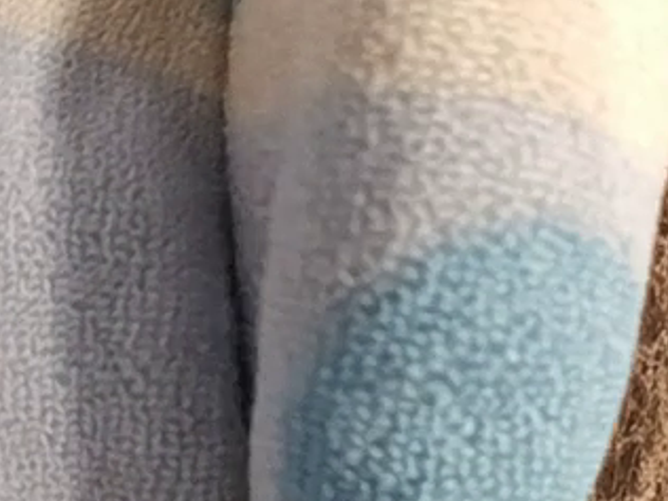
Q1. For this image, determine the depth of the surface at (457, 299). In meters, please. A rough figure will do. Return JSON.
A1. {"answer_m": 0.06}

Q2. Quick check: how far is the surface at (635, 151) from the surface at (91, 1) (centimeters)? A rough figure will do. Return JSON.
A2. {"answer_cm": 6}

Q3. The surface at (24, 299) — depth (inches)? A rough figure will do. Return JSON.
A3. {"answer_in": 3}

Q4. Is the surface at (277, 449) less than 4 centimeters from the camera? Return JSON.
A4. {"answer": false}

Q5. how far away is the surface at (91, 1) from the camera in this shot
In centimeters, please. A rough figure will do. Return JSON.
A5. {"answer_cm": 7}

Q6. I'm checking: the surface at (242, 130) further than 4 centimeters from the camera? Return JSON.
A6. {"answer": true}

